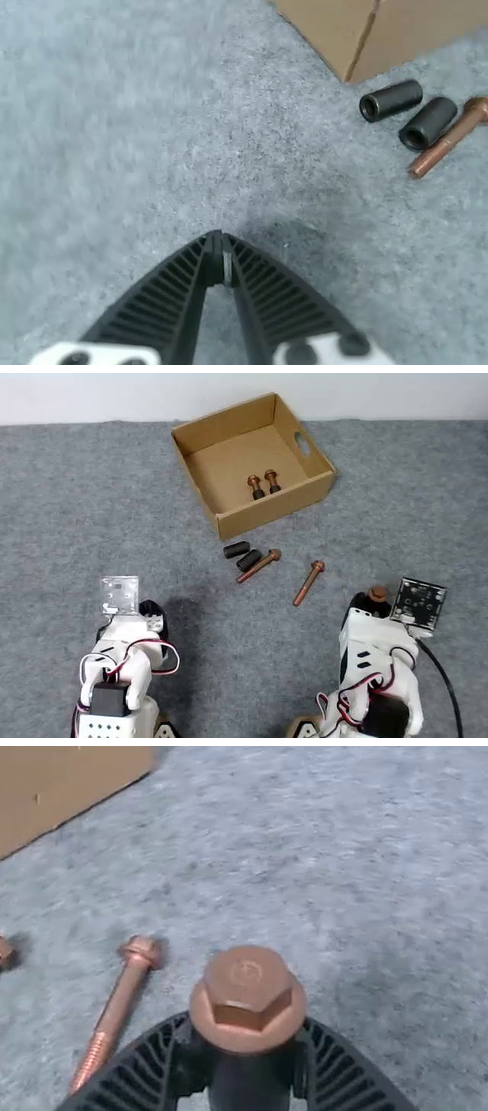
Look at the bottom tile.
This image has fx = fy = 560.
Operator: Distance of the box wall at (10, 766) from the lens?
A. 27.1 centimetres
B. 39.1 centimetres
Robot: A
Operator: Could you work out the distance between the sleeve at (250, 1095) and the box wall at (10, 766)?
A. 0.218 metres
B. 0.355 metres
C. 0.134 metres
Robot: A
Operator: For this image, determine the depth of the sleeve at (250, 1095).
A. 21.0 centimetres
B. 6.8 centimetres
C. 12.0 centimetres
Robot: C
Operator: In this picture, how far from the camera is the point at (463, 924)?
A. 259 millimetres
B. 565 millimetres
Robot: A
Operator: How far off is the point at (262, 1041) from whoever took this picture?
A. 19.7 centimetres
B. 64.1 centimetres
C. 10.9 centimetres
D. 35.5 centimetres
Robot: C
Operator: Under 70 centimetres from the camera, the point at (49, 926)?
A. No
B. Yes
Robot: B
